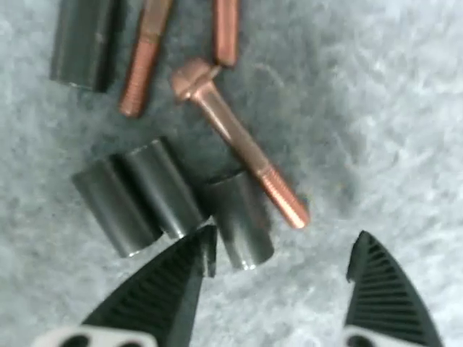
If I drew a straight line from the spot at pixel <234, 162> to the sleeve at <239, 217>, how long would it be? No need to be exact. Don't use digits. Two centimetres
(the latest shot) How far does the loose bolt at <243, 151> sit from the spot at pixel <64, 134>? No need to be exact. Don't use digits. Six centimetres
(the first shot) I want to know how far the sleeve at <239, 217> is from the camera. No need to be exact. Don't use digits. Twelve centimetres
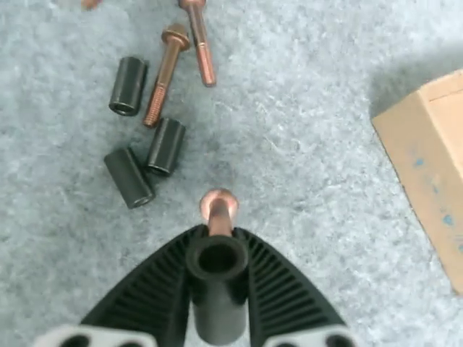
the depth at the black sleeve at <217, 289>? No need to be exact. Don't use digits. Nine centimetres
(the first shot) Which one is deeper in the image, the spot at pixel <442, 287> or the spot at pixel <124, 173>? The spot at pixel <442, 287>
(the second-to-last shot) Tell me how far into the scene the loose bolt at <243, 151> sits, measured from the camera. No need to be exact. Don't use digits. Twelve centimetres
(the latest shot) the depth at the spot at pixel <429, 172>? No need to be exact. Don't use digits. Twenty-three centimetres
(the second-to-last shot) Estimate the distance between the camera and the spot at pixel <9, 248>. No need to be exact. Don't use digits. Twelve centimetres
